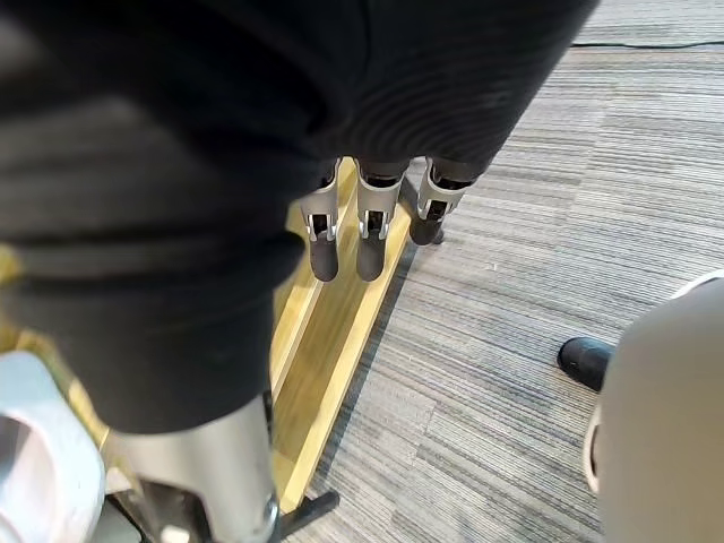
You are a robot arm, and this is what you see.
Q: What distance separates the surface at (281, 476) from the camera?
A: 56.2 cm
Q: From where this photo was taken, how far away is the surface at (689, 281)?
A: 44.3 cm
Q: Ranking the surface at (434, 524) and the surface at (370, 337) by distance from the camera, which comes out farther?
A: The surface at (370, 337)
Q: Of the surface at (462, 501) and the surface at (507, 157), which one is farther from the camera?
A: The surface at (507, 157)
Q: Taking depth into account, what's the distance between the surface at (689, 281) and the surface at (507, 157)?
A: 31.8 cm
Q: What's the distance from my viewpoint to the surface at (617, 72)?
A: 54.0 cm
